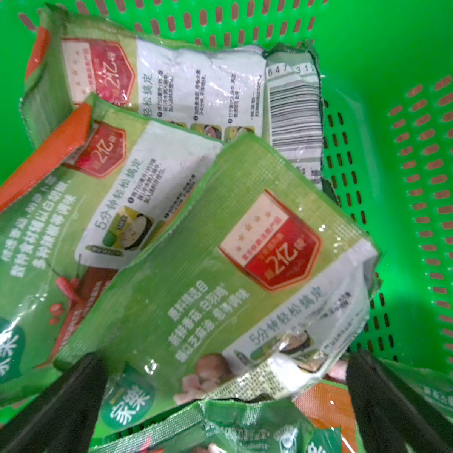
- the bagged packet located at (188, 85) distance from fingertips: 5 in
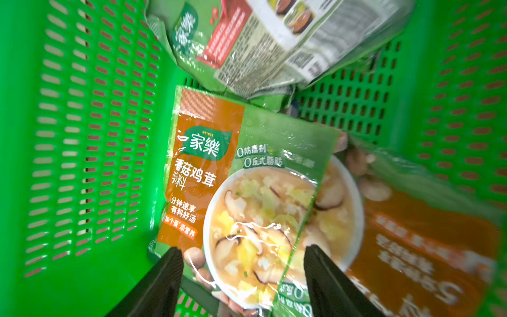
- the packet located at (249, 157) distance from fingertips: 2 in
